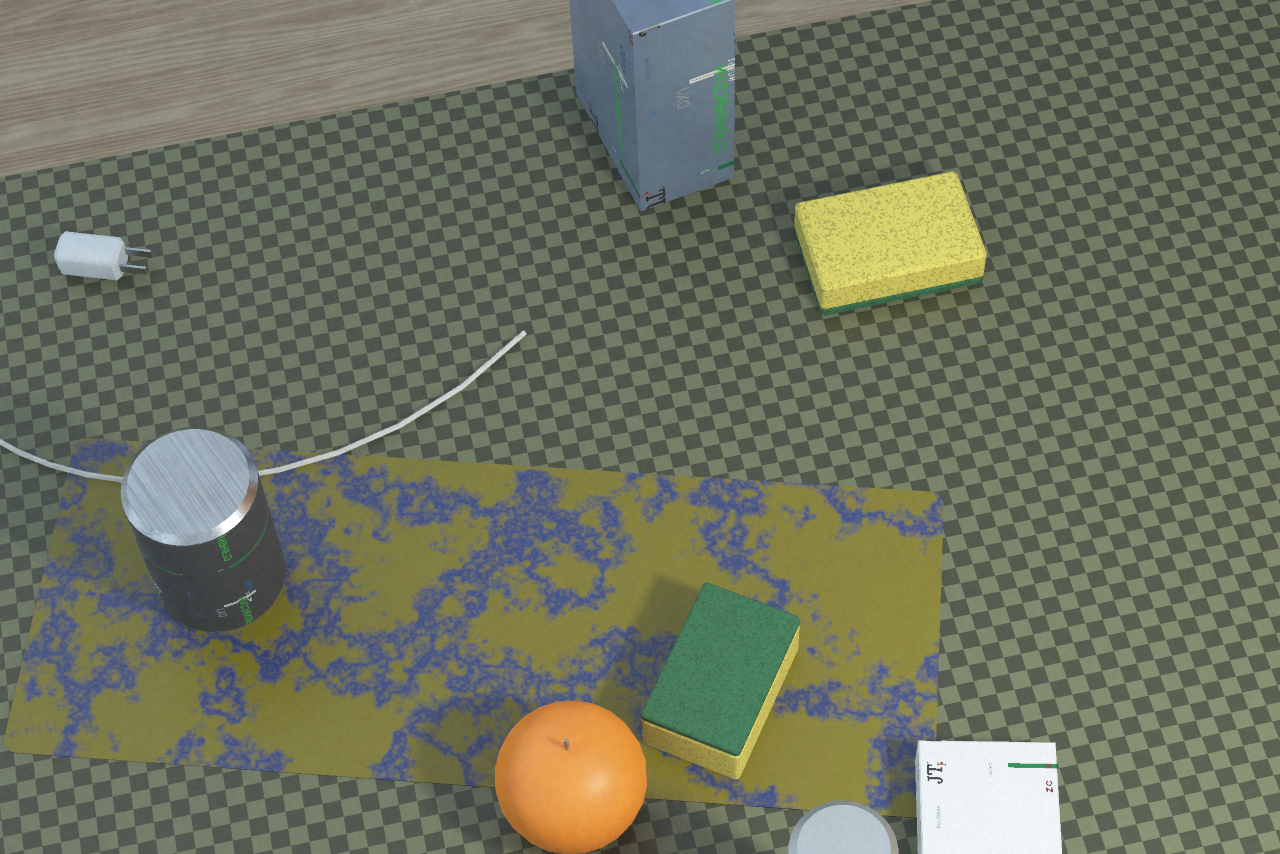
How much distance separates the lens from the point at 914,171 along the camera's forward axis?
160.2 centimetres

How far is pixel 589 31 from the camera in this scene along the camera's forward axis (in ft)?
5.061

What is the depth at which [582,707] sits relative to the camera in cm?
134.3

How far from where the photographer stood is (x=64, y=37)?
2787mm

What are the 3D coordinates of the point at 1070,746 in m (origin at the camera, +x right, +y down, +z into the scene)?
(0.235, 0.175, 1.395)

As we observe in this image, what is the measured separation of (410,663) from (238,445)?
159 mm

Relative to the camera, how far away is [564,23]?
2.778 m

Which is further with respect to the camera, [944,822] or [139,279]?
[139,279]

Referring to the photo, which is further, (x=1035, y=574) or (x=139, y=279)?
(x=139, y=279)

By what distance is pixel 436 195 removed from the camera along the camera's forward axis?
1.602 meters

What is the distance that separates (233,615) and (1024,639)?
1.454 feet

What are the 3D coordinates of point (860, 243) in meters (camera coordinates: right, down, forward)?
(0.133, -0.111, 1.537)

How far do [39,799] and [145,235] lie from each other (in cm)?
37.9

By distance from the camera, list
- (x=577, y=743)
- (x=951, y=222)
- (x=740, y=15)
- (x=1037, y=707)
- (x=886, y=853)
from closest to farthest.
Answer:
(x=886, y=853), (x=577, y=743), (x=1037, y=707), (x=951, y=222), (x=740, y=15)

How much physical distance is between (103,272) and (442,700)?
0.361 meters

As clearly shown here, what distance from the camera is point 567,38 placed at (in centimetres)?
276.7

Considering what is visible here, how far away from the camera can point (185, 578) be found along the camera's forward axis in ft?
4.548
